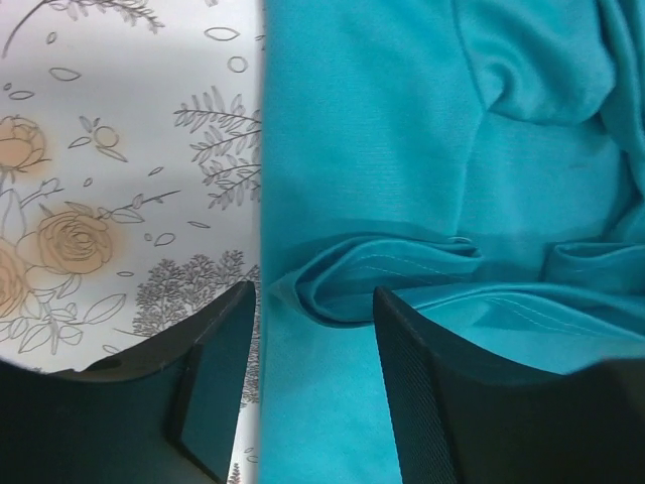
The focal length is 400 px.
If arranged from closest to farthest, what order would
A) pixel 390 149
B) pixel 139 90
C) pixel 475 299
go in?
1. pixel 139 90
2. pixel 390 149
3. pixel 475 299

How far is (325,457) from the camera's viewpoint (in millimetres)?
210

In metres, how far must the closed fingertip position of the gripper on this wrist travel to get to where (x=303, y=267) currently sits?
0.018

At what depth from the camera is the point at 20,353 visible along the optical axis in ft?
0.540

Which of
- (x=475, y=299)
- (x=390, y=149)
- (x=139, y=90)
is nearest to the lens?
(x=139, y=90)

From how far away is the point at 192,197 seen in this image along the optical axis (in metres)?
0.159

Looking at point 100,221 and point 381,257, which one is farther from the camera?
point 381,257

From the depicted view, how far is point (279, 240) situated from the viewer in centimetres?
16.8

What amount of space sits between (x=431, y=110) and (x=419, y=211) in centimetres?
4.2

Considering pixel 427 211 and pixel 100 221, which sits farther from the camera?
pixel 427 211

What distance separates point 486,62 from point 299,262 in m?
0.110

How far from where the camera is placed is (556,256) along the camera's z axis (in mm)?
199

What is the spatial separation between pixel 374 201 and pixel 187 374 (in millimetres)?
114

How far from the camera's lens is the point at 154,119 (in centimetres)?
14.6

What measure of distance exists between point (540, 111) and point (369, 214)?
0.279ft

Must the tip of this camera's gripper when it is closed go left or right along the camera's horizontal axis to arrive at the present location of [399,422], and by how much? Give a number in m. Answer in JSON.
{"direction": "right", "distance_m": 0.024}

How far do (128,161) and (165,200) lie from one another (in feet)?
0.064

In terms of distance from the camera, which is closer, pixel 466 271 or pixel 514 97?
pixel 514 97

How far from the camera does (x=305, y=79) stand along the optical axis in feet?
0.491

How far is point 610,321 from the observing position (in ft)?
0.632

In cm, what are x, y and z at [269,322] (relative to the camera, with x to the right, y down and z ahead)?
(-2.0, 3.5, 17.9)

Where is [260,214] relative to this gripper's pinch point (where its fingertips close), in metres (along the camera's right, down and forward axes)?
(-0.021, -0.031, 0.018)

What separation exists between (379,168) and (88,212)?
11.7 centimetres

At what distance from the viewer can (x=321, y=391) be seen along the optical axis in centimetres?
19.4

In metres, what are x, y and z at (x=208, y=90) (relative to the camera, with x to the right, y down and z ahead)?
(-0.040, -0.058, 0.147)

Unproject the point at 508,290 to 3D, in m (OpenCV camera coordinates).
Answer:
(0.091, 0.021, 0.185)

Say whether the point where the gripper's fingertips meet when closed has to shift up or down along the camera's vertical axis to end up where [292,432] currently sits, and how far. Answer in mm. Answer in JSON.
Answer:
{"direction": "down", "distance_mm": 77}
